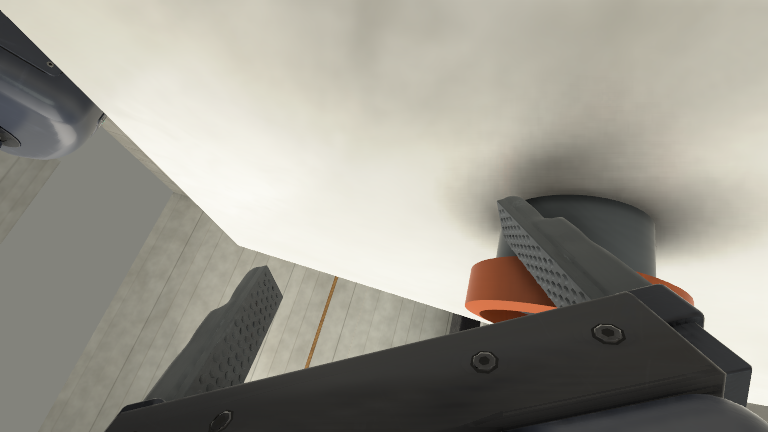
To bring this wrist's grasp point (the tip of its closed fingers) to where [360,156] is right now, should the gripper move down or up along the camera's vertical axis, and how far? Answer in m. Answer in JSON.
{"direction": "up", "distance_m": 0.048}

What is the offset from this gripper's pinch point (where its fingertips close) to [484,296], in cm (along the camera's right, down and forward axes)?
(4.6, 2.0, -0.5)

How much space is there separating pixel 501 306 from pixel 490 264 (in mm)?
20

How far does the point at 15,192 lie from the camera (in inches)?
139.90

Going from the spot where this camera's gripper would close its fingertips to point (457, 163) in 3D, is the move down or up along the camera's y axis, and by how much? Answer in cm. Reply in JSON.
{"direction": "up", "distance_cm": 4.2}

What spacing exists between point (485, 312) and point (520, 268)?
2.29 inches

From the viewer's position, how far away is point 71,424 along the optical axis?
3.002 metres

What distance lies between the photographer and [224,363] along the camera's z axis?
0.110 meters

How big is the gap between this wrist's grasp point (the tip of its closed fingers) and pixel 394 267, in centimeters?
24.6

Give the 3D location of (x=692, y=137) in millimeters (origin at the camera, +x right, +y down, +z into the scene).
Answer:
(99, -25, 105)

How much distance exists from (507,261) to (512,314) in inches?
2.83

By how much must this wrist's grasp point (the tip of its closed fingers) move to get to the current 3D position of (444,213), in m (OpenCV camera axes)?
(0.039, -0.018, 0.057)

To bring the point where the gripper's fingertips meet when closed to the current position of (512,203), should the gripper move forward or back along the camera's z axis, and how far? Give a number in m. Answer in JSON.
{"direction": "back", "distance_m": 0.019}

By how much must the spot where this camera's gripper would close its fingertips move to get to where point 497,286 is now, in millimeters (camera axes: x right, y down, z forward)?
(51, 14, -10)

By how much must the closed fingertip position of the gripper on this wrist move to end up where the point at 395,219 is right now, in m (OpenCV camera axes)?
(0.009, -0.014, 0.091)

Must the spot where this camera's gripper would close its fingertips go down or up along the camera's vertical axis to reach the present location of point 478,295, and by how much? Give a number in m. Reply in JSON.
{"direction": "down", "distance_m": 0.021}

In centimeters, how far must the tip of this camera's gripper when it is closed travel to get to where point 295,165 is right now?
9.0

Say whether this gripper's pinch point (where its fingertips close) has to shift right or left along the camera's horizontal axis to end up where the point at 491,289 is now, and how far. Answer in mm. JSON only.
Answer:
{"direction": "right", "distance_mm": 49}

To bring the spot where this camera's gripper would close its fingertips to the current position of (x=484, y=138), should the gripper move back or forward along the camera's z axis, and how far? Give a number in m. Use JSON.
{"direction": "back", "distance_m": 0.022}

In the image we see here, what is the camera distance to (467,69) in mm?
105
